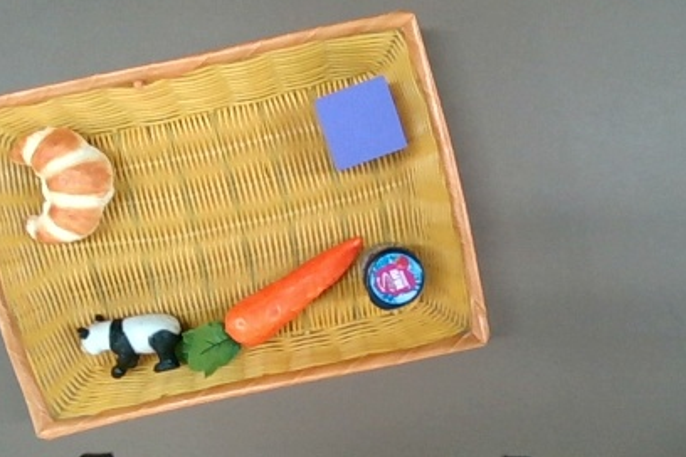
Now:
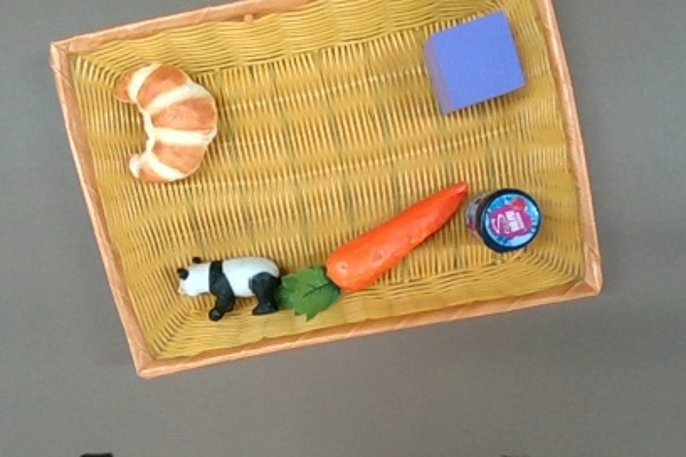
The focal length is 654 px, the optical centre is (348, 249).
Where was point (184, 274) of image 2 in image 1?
[84, 334]
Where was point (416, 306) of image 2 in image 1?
[312, 360]
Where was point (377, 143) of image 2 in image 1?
[274, 199]
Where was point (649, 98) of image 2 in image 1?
[534, 151]
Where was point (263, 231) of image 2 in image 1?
[164, 287]
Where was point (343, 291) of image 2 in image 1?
[243, 346]
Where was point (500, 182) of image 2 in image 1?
[394, 235]
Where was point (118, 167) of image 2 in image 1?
[15, 228]
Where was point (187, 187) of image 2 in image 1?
[87, 246]
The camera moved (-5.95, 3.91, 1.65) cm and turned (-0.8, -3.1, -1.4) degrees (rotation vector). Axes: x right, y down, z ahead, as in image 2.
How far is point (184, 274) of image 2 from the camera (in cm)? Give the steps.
Same point in image 1: (84, 334)
Lens distortion: small
Without the rotation = (84, 334) rotated by (0.8, 3.1, 1.4) degrees = (123, 317)
Disparity in x = 123 − 184 = -61 px
Pixels from centre = 123 − 348 = -225 px
Depth = (focal length × move right − pixels from centre × move ahead) / disparity = (654 × (-5.95) − (-225) × 1.65) / (-61) = (-3891.3 − (-371.25)) / (-61) = -3520.05 / (-61) = 57.7 cm
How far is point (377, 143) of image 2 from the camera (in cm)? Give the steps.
Same point in image 1: (274, 199)
Lens distortion: small
Without the rotation = (274, 199) rotated by (0.8, 3.1, 1.4) degrees = (311, 189)
Disparity in x = 311 − 377 = -66 px
Pixels from centre = 311 − 348 = -37 px
Depth = (focal length × move right − pixels from centre × move ahead) / disparity = (654 × (-5.95) − (-37) × 1.65) / (-66) = (-3891.3 − (-61.05)) / (-66) = -3830.25 / (-66) = 58.0 cm
